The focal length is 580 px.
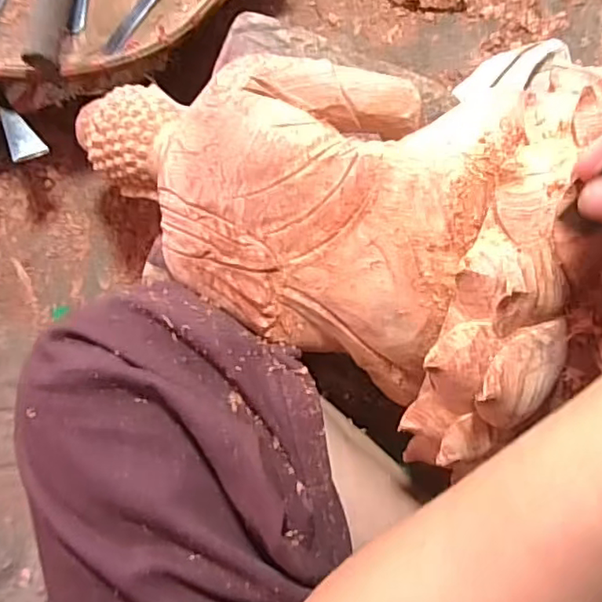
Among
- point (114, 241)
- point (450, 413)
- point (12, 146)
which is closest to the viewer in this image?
point (450, 413)

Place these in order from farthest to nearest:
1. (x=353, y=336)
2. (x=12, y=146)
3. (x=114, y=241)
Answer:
(x=114, y=241)
(x=12, y=146)
(x=353, y=336)

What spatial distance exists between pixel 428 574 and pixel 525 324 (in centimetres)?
10.2

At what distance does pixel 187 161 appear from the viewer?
0.31m

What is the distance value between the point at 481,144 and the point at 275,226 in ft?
0.36

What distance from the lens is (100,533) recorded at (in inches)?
10.95

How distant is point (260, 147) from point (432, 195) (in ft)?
0.30

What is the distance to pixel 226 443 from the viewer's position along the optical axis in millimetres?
265

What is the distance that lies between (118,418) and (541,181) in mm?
216

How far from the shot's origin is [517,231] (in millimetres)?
231

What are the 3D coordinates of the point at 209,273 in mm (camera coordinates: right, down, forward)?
(-49, -16, 319)

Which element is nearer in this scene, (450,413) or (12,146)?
(450,413)

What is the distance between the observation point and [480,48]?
46.8cm

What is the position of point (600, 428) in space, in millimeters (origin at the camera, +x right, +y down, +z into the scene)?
(80, 34, 151)

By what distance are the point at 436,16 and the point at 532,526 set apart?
437 millimetres

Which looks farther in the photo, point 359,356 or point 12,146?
point 12,146

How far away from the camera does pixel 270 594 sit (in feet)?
0.93

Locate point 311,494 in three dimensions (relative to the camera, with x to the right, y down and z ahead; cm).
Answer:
(0.6, 9.8, 30.3)

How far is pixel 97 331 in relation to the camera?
0.28 metres

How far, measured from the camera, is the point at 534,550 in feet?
0.52

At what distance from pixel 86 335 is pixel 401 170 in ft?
0.55

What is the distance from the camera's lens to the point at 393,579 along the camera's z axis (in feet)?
0.64

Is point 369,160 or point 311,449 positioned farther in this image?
point 311,449
